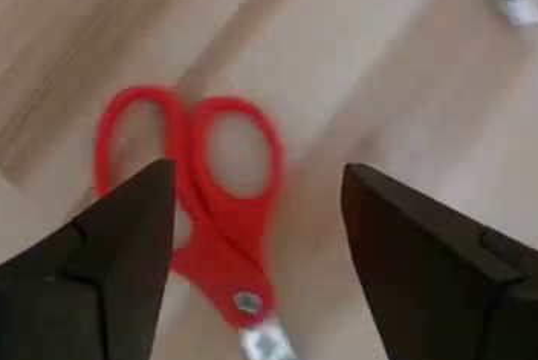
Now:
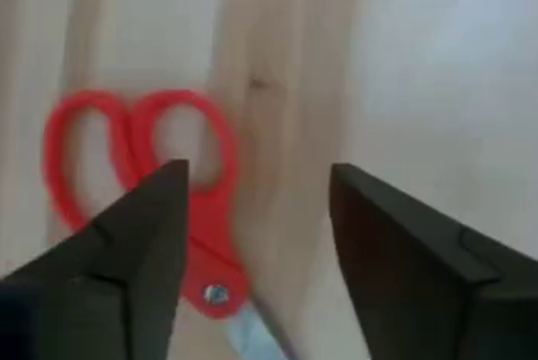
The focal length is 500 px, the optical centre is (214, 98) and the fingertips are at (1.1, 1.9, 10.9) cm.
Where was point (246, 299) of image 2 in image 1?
[272, 309]
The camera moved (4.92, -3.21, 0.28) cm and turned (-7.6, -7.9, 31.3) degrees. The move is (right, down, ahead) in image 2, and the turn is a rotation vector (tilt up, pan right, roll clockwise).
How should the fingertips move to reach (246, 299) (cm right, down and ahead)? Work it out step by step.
In image 1: (272, 309)
Lens distortion: small
Corrected for the turn = (272, 309) rotated by (7.6, 7.9, -31.3) degrees = (421, 166)
Shift in x = 421 - 246 = 175 px
Pixels from centre = 421 - 214 = 207 px
Depth = (focal length × move right - pixels from centre × move ahead) / shift = (500 × 4.92 - 207 × 0.28) / 175 = (2460 - 57.96) / 175 = 2402.04 / 175 = 13.7 cm
Right of the camera = (x - centre x) × depth / focal length = (246 - 214) × 13.7 / 500 = 0.9 cm
Down from the camera = (y - centre y) × depth / focal length = (299 - 98) × 13.7 / 500 = 5.5 cm
Offset = (right, down, depth) - fingertips = (0.9, 5.5, 13.7) - (1.1, 1.9, 10.9) = (-0.2, 3.6, 2.8) cm
If I closed now, would that point be between the fingertips? no
